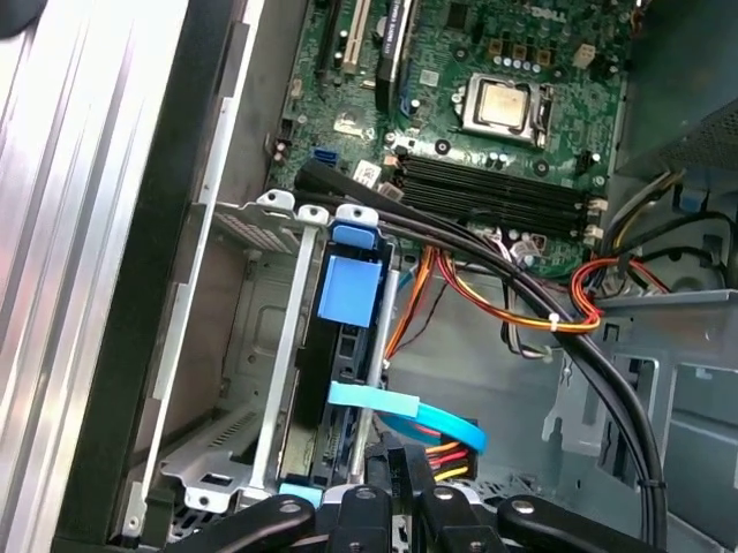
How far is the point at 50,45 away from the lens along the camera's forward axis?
35.5cm

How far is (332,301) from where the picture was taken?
185 millimetres

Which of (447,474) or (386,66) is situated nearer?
(447,474)

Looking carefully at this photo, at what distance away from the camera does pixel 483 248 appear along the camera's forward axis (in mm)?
268

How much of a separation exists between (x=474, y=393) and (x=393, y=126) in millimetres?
207

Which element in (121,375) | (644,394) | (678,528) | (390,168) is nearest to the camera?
(121,375)

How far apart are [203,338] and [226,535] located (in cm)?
18.3

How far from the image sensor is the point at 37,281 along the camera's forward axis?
340 mm

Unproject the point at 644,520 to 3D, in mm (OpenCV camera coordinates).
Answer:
(122, 106, 200)

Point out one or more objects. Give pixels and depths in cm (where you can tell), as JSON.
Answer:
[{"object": "light blue flat cable", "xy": [438, 424]}, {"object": "disk", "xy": [315, 380], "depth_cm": 18.6}]

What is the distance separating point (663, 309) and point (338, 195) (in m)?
0.19

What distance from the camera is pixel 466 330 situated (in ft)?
1.12

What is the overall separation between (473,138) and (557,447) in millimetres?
237

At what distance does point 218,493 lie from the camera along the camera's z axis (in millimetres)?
177

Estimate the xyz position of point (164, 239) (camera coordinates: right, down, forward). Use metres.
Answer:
(-0.076, -0.016, 0.169)

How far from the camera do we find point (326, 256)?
0.19 m

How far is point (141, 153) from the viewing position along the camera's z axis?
0.35 m

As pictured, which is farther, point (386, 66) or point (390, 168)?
point (390, 168)
